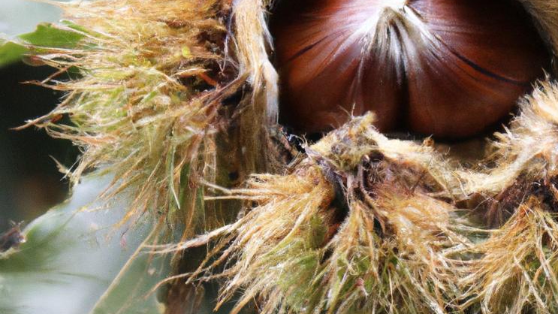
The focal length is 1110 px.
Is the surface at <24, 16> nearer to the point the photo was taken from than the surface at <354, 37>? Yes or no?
no
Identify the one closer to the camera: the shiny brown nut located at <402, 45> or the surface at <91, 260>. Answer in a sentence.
Between the shiny brown nut located at <402, 45> and the surface at <91, 260>, the lens is nearest to the shiny brown nut located at <402, 45>.
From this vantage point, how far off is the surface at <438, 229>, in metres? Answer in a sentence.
The camera sees the surface at <438, 229> at a depth of 0.114 m.
